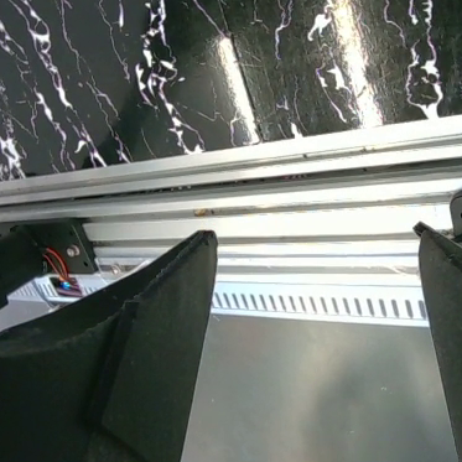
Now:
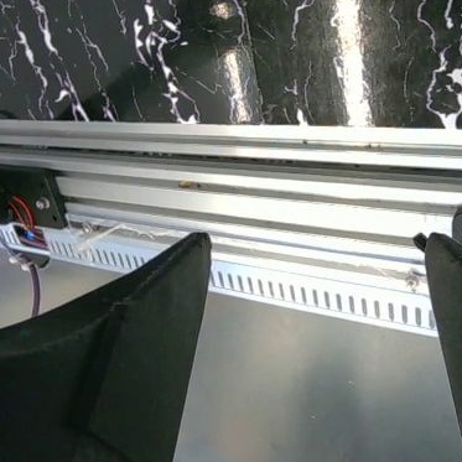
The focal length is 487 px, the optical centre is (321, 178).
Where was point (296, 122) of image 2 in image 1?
[291, 135]
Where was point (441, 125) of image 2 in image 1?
[424, 116]
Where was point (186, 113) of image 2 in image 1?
[191, 144]
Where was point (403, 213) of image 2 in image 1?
[403, 208]
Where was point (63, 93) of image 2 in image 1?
[81, 143]
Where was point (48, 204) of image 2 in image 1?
[78, 251]
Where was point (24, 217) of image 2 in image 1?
[58, 267]
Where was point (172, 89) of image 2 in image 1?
[177, 123]
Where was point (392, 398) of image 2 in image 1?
[425, 399]
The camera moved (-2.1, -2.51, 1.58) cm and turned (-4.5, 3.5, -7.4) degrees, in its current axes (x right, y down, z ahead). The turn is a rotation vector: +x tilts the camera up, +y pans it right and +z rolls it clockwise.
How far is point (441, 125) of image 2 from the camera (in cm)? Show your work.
In image 1: (424, 116)
Lens distortion: small
With the camera's turn undone = (424, 116) rotated by (4.5, -3.5, 7.4) degrees = (404, 90)
Shift in x = 404 - 441 = -37 px
Pixels from centre = 404 - 321 = 83 px
Depth = (focal length * move right - pixels from centre * move ahead) / shift = (487 * (-2.1) - 83 * 1.58) / (-37) = (-1022.7 - 131.14) / (-37) = -1153.84 / (-37) = 31.2 cm
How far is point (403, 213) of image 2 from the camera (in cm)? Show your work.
In image 1: (403, 208)
Lens distortion: small
With the camera's turn undone = (403, 208) rotated by (4.5, -3.5, 7.4) degrees = (371, 178)
Shift in y = 178 - 213 = -35 px
Pixels from centre = 178 - 178 = 0 px
Depth = (focal length * move down - pixels from centre * move ahead) / shift = (487 * (-2.51) - 0 * 1.58) / (-35) = (-1222.37 - 0) / (-35) = -1222.37 / (-35) = 34.9 cm
